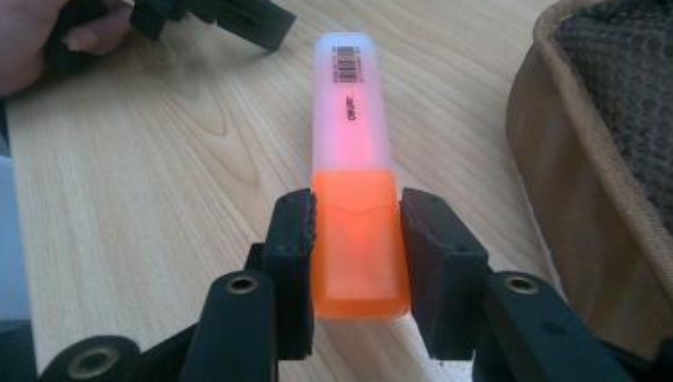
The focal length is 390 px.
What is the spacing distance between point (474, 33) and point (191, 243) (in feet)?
0.61

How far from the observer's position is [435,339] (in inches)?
3.06

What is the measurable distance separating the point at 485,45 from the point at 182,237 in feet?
0.59

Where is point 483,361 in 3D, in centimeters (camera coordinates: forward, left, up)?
(7.2, -2.7, -3.1)

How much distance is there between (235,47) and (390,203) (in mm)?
187

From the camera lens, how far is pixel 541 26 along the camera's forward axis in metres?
0.15

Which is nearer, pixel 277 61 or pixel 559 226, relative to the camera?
pixel 559 226

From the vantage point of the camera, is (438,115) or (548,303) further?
(438,115)

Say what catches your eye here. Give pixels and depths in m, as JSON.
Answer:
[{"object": "brown pencil case", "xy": [627, 119], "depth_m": 0.114}, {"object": "orange highlighter", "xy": [352, 110], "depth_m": 0.127}]

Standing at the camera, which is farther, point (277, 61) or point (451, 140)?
point (277, 61)

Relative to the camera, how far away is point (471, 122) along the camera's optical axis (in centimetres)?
17.8

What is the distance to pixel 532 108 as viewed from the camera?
0.473 feet

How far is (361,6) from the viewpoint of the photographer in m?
0.25

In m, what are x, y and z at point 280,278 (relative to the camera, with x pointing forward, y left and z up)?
(0.074, 0.011, -0.017)

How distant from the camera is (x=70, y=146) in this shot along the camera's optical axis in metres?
0.20

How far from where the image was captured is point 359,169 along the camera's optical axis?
0.10m

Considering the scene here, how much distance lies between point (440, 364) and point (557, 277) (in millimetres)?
50

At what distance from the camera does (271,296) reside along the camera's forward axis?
66mm
